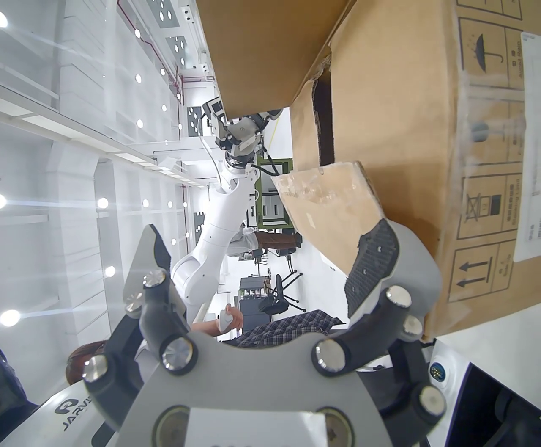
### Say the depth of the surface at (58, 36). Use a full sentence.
The z-distance from the camera to the surface at (58, 36) is 2892mm.

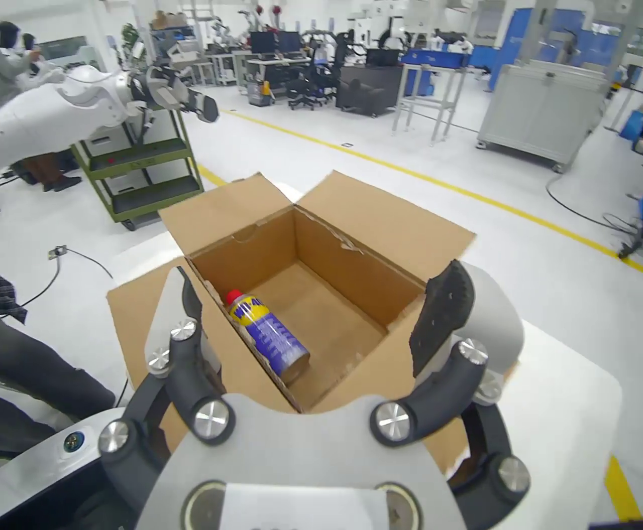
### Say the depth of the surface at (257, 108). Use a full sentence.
The z-distance from the camera to the surface at (257, 108) is 4136mm.

